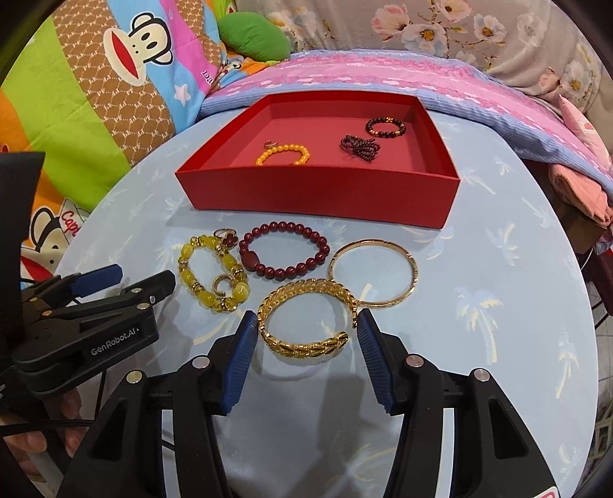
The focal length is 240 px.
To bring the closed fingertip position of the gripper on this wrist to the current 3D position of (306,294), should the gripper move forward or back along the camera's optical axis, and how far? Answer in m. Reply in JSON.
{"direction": "forward", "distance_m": 0.025}

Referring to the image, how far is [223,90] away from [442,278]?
2.188ft

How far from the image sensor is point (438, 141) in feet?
0.579

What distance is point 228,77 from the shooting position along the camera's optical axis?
53.9 cm

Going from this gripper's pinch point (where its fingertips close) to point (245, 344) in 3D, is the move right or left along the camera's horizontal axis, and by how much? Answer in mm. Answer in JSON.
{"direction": "left", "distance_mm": 28}

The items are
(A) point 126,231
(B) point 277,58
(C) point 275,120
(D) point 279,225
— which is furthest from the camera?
(B) point 277,58

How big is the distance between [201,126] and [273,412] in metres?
0.527

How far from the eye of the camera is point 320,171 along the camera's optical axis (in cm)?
15.5

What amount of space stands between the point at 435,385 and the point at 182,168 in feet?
0.805

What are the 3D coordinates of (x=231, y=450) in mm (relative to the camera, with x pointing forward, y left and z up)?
(96, 43, -109)

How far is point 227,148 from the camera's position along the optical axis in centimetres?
25.7

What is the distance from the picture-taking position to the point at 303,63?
643 millimetres

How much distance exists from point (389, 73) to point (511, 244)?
56.6 centimetres

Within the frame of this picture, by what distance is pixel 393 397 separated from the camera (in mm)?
64

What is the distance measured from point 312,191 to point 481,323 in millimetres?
153

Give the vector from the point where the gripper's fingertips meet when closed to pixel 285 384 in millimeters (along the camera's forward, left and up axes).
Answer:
(-9, 14, -35)

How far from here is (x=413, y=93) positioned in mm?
330

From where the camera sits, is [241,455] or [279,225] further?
[279,225]

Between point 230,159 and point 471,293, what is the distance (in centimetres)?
28.8

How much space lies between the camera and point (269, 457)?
93 mm

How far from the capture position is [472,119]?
1.027 feet

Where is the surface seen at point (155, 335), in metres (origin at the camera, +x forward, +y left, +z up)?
(0.101, 0.079, -0.040)

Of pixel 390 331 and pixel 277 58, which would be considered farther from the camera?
pixel 277 58

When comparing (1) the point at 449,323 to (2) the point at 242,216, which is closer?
(1) the point at 449,323

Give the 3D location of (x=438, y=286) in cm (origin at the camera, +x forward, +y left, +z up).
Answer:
(14.3, -8.8, -2.0)

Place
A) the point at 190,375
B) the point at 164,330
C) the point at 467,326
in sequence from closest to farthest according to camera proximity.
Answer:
the point at 190,375, the point at 467,326, the point at 164,330

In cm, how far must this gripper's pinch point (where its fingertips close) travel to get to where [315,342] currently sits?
1.4
